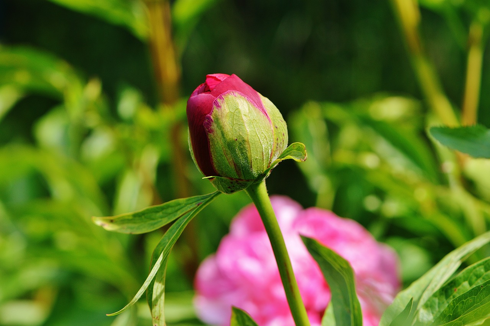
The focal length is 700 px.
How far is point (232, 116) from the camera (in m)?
0.249
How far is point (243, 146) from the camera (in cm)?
24.8
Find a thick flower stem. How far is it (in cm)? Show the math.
Location: (278, 252)
Edges: (256, 183), (304, 325)
Span in the image = sqrt((304 - 256)**2 + (325 - 183)**2) = 150 px
Physical span ~ 5.4 cm
Depth = focal length * physical span / span in the image = 700 * 5.4 / 150 = 25.2 cm
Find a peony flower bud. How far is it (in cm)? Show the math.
Location: (233, 132)
Edges: (215, 73), (249, 184)
Span in the image = sqrt((249 - 215)**2 + (184 - 73)**2) = 116 px
Physical span ~ 4.2 cm
Depth = focal length * physical span / span in the image = 700 * 4.2 / 116 = 25.3 cm
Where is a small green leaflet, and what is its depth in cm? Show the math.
Location: (151, 215)
Edges: (97, 224), (215, 195)
Span in the image = sqrt((215 - 97)**2 + (224 - 195)**2) = 122 px
Physical span ~ 4.6 cm
Depth = focal length * physical span / span in the image = 700 * 4.6 / 122 = 26.4 cm
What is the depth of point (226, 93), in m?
0.251
